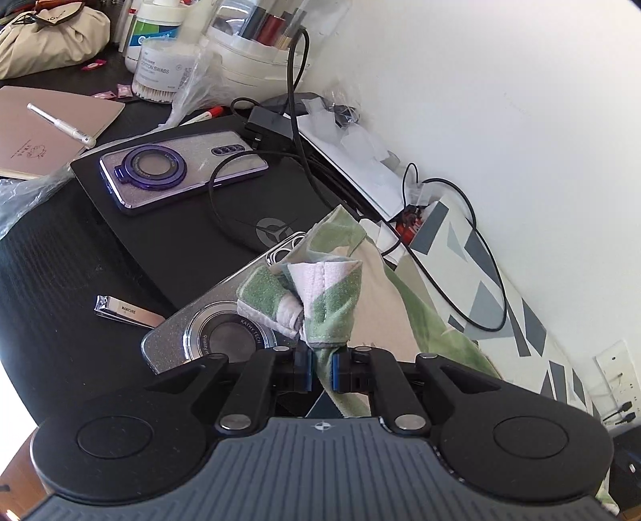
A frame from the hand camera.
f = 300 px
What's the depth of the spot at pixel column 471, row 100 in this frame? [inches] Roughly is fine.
16 in
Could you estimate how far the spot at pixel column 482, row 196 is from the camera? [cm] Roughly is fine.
48 cm
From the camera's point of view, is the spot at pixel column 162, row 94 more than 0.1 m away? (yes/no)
Yes
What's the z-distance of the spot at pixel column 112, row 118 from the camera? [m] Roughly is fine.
0.26 m
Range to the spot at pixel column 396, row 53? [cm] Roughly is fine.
42 cm
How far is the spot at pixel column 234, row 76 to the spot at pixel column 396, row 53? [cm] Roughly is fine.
28 cm
